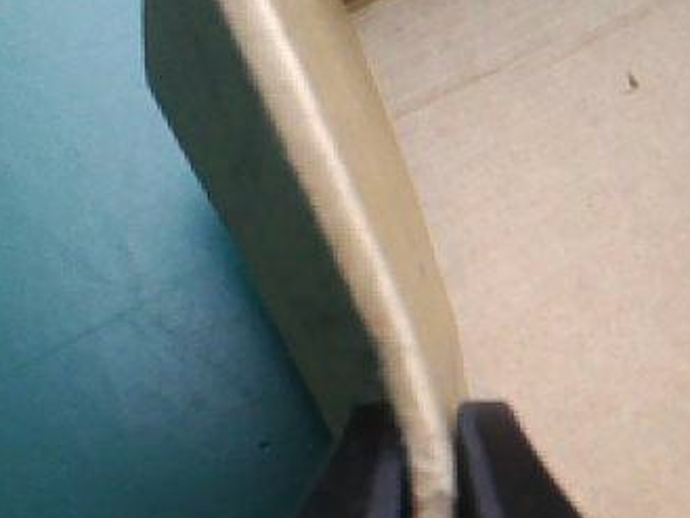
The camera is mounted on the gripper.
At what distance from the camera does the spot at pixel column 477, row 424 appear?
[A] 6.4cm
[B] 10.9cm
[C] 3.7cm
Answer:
[B] 10.9cm
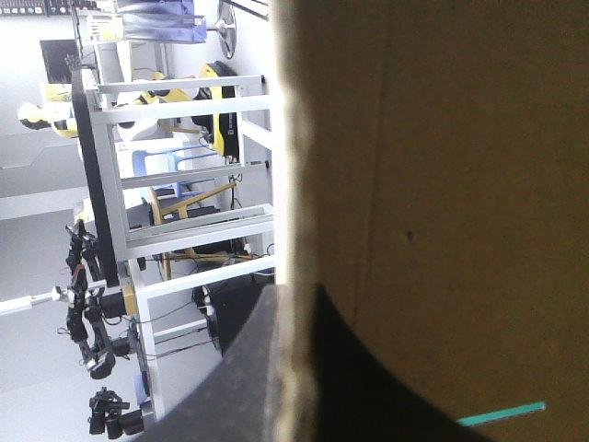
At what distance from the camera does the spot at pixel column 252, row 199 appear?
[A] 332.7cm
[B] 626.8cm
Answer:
[A] 332.7cm
